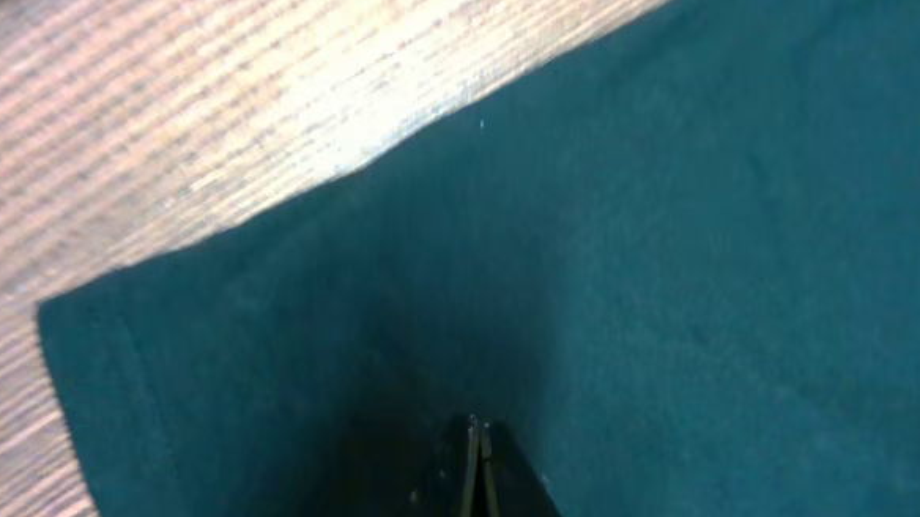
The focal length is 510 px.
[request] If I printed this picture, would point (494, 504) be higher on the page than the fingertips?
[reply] no
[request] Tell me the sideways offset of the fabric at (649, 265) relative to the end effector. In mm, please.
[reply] right by 47
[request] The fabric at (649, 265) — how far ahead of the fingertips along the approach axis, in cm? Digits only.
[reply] 5.5
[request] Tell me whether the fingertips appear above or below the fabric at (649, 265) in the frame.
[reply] below
